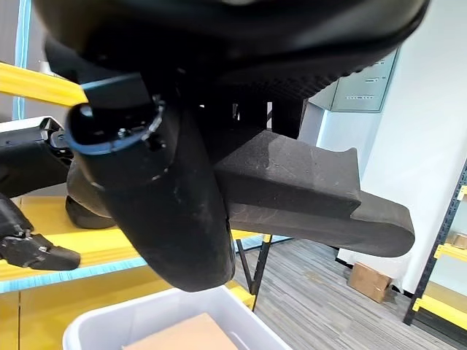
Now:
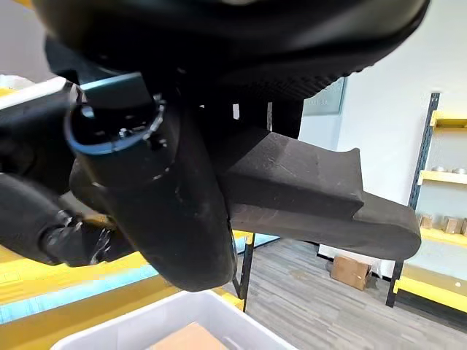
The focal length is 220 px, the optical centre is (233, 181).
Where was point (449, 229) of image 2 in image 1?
out of view
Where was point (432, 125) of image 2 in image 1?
out of view
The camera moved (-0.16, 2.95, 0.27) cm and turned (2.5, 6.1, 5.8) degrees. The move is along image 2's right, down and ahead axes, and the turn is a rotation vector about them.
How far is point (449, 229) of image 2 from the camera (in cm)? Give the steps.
Match in image 1: out of view, so can't triangulate
Depth ≈ 146.4 cm
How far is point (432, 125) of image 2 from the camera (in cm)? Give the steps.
Match in image 1: out of view, so can't triangulate
Depth ≈ 138.3 cm
